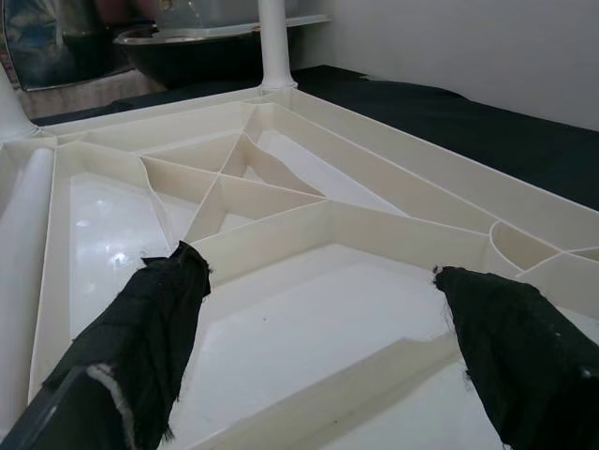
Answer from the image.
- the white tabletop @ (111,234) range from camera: 28.1 centimetres
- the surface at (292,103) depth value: 50.4 centimetres
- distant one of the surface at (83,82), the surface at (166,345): the surface at (83,82)
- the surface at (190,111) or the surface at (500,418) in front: the surface at (500,418)
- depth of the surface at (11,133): 40.4 centimetres
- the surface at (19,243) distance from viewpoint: 25.0 centimetres
